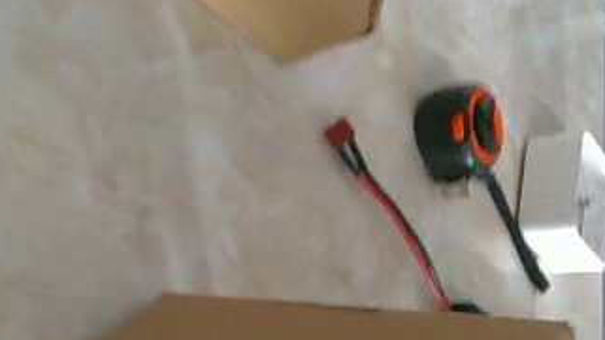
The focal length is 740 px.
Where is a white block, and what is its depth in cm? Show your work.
Pixel: (568, 180)
Endpoints: (567, 133), (567, 272)
Apparent span = 272 - 133 = 139 px
True span ≈ 10.5 cm
Depth = focal length * true span / apparent span = 740 * 10.5 / 139 = 55.9 cm
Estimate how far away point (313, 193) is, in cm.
37.5
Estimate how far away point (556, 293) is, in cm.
58.8
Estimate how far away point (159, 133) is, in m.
0.305
